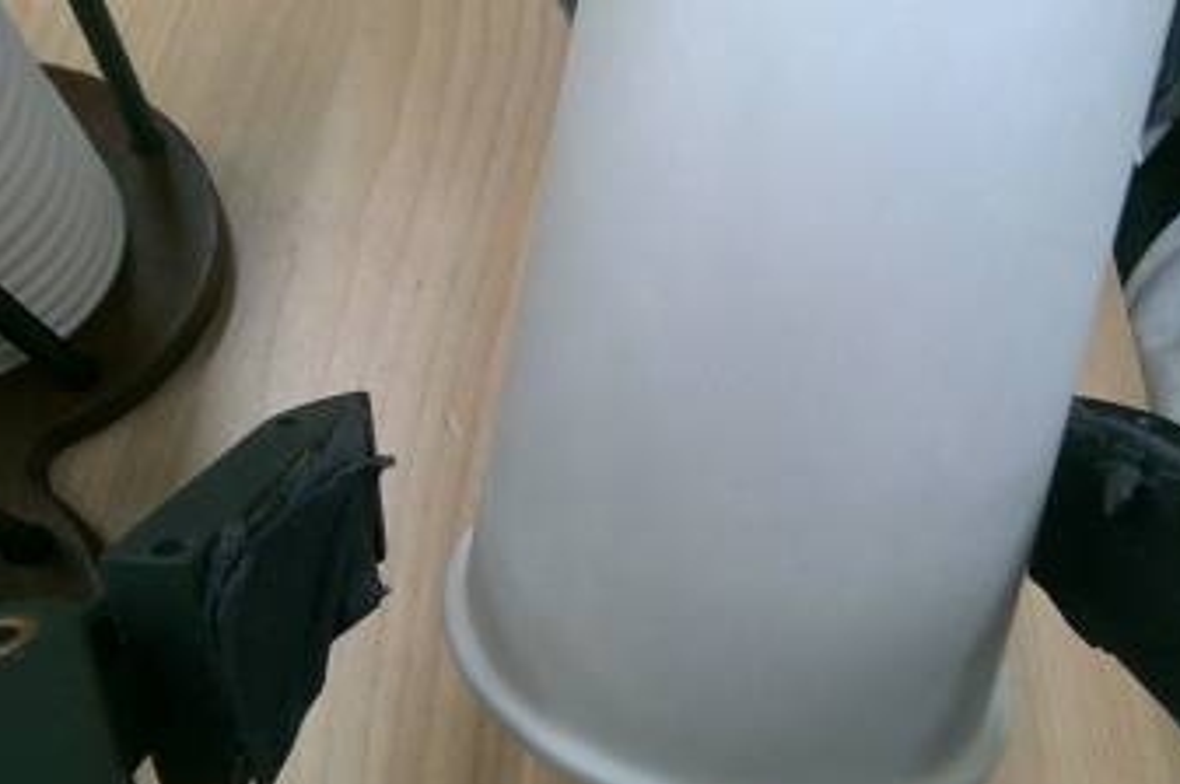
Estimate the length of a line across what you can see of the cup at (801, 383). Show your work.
Real span ≈ 5.6 cm
Edge pixels: (521, 320), (1060, 442)
Span in the image = √((1060 − 521)² + (442 − 320)²) = 553 px
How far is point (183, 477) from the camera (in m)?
0.171
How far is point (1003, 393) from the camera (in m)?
0.069
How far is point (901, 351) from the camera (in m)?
0.066
